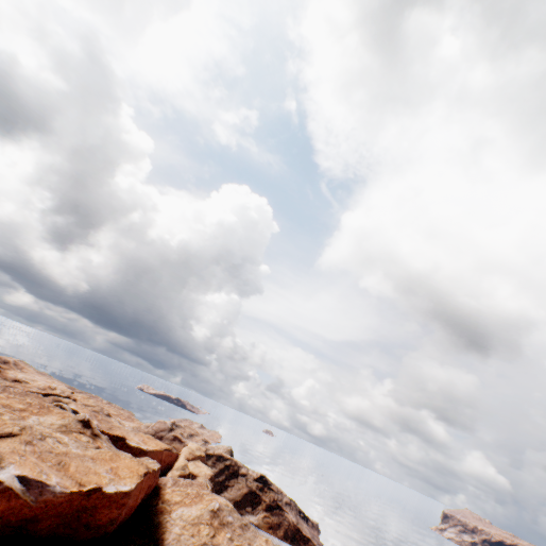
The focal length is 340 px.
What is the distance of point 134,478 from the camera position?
139 ft

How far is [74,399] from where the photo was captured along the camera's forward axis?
7590 centimetres

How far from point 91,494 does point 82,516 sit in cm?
340

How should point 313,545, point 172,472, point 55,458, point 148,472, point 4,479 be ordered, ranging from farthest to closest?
point 313,545
point 172,472
point 148,472
point 55,458
point 4,479

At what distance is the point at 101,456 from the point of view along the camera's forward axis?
44.6m

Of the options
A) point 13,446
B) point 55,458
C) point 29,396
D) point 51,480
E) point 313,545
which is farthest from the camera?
point 313,545

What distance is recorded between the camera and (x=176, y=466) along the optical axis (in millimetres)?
70782

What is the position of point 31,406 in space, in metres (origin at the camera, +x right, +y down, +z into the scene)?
(-40.38, 22.60, 56.11)

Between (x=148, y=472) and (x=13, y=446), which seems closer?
(x=13, y=446)

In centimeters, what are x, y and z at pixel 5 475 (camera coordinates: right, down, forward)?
(-2344, 1791, 2912)

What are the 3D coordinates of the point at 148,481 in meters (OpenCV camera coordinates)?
(-17.27, 29.09, 45.51)

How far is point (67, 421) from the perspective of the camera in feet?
183

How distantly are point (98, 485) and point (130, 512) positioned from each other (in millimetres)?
12499

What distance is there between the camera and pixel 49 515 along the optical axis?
32917 millimetres

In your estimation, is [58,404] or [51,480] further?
[58,404]

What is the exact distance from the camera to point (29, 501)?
30.3m

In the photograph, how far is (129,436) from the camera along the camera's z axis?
73248 mm

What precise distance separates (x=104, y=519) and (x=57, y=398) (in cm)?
3538

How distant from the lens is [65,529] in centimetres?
3606

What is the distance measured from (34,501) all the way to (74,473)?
7987mm

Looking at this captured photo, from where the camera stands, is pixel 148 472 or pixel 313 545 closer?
pixel 148 472

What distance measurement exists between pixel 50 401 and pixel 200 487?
32815 millimetres

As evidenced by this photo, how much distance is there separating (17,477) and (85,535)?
14597 millimetres
